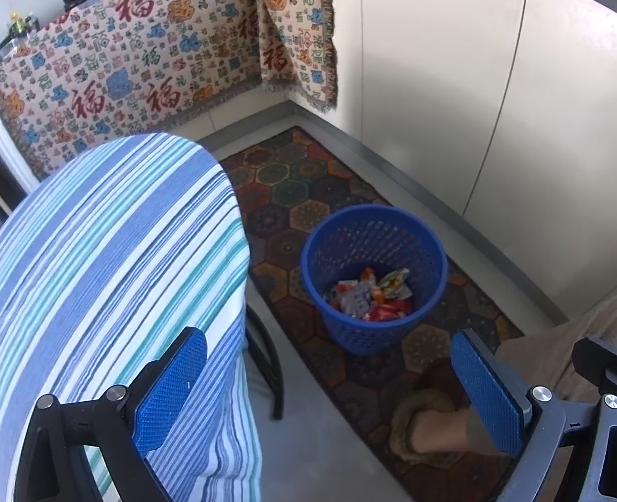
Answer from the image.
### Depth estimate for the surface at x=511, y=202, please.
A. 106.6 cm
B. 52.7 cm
B.

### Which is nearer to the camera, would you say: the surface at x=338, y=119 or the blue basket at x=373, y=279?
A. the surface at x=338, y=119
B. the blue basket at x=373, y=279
B.

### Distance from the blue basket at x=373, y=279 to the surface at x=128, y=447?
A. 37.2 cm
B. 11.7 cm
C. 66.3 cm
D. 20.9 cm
C.

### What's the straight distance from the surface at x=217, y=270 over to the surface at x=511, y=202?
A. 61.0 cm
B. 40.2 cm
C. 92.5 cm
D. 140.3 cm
A.

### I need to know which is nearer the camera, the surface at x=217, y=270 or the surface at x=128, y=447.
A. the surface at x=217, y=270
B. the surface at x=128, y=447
B.

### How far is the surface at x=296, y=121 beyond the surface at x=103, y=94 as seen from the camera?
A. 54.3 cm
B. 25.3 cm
A.

